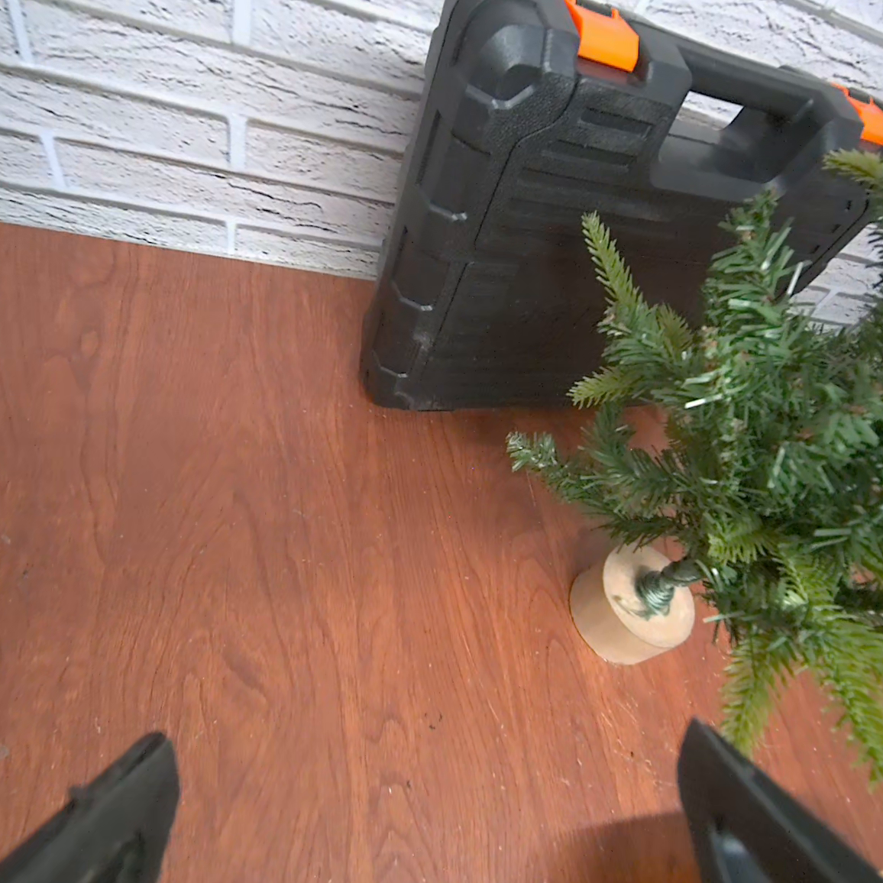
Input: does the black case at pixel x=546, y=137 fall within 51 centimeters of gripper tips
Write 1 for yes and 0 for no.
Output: 1
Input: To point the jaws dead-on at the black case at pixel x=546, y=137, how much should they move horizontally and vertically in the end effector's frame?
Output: 6.0 centimeters to the right, 10.4 centimeters up
